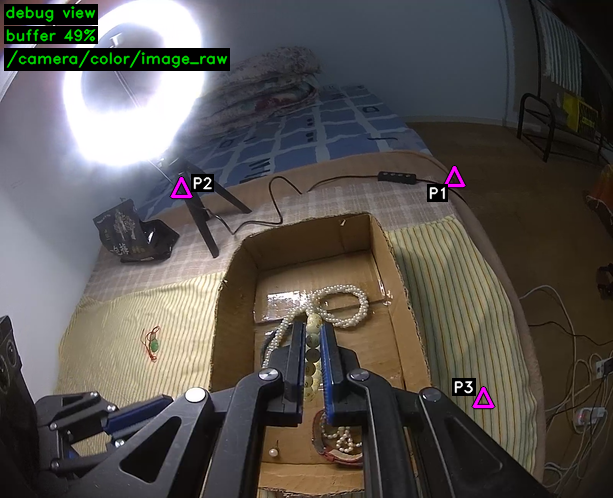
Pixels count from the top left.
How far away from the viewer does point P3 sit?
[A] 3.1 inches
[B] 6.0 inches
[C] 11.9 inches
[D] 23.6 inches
B
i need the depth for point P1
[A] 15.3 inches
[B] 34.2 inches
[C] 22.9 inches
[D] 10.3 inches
B
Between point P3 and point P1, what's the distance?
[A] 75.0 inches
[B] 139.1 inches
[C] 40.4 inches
C
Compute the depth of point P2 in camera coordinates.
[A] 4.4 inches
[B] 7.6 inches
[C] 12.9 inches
C
